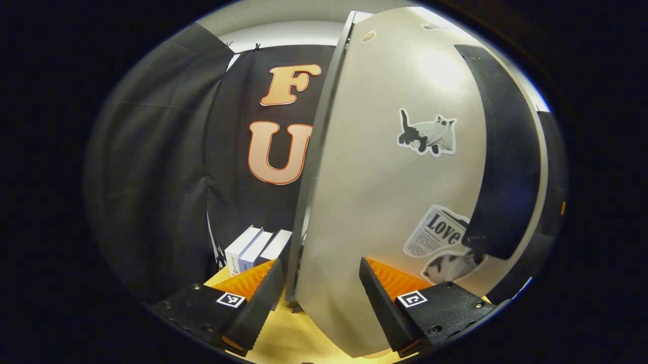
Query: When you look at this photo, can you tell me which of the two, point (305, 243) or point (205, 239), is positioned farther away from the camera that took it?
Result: point (205, 239)
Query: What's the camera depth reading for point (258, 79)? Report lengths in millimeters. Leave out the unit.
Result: 630
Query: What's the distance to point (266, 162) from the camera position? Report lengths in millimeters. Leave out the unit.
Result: 682
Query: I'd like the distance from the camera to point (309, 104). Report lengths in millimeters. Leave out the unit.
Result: 622
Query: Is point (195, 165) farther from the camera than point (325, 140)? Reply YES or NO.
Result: YES
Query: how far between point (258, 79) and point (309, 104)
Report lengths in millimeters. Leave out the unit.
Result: 361
